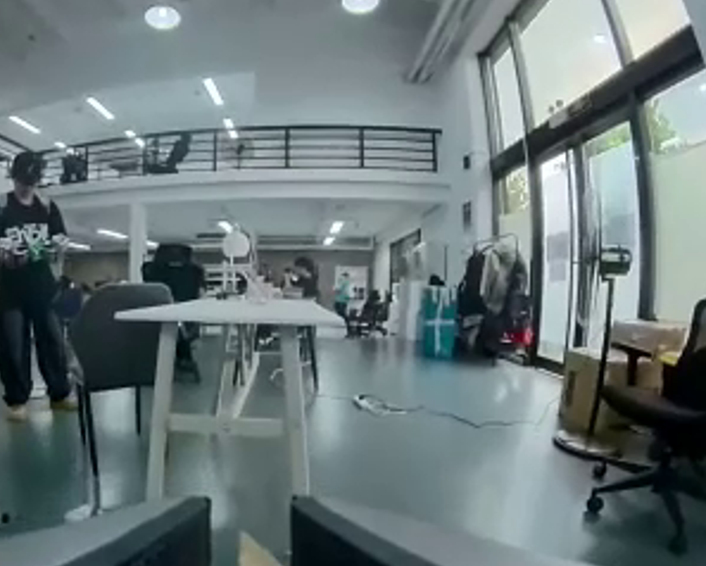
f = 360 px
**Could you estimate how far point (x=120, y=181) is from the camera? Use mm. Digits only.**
5062

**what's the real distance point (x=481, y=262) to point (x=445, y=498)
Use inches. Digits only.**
134.6

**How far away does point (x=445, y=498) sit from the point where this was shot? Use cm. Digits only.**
130.7

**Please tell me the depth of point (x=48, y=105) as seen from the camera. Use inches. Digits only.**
189.4

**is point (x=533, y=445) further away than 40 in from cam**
Yes

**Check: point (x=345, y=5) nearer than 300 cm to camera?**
No

